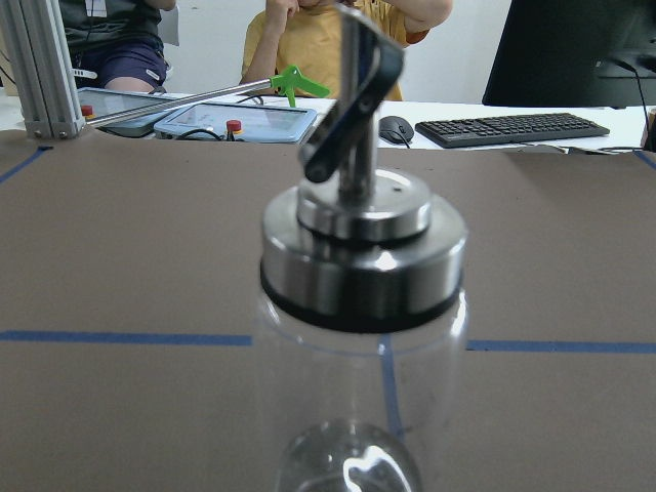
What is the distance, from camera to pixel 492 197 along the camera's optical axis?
0.535 meters

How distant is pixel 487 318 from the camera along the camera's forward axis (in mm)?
348

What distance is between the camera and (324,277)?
0.359 ft

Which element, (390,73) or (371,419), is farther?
(371,419)

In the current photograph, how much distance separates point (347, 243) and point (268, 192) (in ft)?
1.377

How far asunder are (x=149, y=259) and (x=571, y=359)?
32.7 cm

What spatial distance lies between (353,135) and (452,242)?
0.036 m

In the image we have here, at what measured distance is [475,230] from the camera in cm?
46.6

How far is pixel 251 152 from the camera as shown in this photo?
0.626m

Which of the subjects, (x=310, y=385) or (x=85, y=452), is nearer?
(x=310, y=385)

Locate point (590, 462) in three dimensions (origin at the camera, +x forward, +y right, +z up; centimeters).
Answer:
(24.7, 13.7, -11.4)

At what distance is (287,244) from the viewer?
112 millimetres

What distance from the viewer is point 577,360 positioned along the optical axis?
1.029 feet

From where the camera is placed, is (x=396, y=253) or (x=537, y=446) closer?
(x=396, y=253)

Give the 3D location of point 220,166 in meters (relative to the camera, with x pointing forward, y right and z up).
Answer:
(0.579, -0.132, 0.095)

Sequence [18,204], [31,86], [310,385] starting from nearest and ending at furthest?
[310,385], [18,204], [31,86]

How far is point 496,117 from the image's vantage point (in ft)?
3.685

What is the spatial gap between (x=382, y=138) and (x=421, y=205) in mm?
921

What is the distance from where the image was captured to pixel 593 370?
30.6cm

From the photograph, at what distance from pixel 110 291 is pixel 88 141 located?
1.164 feet

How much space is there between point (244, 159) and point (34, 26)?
0.282 meters

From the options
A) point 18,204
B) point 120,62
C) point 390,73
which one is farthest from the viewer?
point 120,62

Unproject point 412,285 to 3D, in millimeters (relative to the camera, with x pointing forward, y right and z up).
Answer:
(110, 19, -10)
